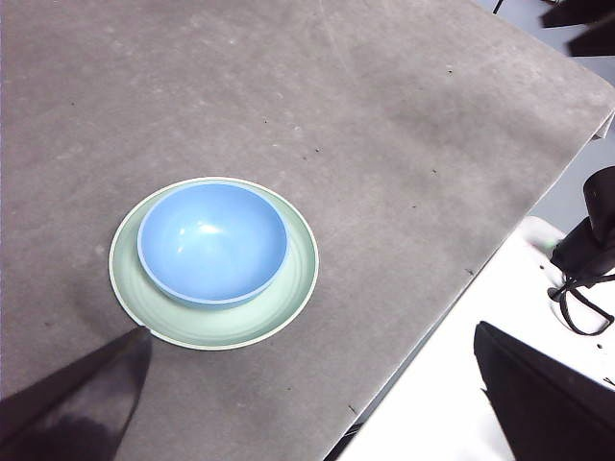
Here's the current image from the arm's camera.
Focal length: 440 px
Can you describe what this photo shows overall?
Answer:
A tabletop with a brownish-grey surface is seen from above, with some dishware set on it. Dark, blurry gripper fingers reach in from the lower corners. Beyond the table's edge there is a pale area with a dark object and a black cable at the right.
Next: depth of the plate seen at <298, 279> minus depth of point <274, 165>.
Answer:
Approximately -3.9 inches
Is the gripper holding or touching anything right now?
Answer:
No, the gripper doesn't appear to be holding anything; its fingers are apart with nothing between them.
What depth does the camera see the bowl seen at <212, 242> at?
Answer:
Approximately 18.4 inches
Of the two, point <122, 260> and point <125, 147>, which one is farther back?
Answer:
Point <125, 147>
